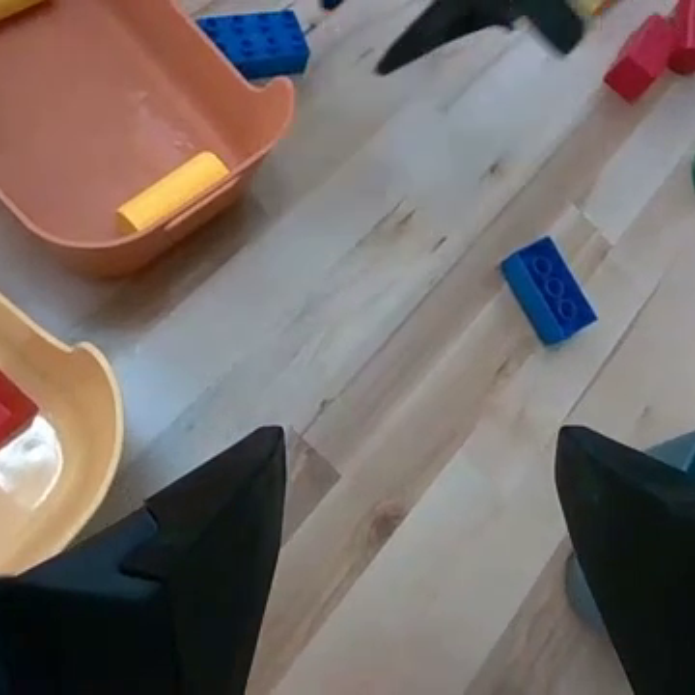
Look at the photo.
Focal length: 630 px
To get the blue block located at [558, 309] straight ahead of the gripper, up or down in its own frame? Down.
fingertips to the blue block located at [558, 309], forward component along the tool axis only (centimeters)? 28.7 centimeters.
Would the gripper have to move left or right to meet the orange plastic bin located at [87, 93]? Left.
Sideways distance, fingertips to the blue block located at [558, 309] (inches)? 4.5 inches to the right.
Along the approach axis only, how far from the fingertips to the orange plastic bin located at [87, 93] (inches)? 11.2 inches.
